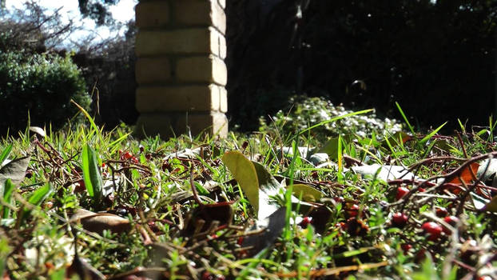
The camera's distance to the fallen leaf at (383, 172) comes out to 612 mm.
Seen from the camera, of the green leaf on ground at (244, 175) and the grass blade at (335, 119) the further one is the grass blade.
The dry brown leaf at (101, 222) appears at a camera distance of 487 mm.
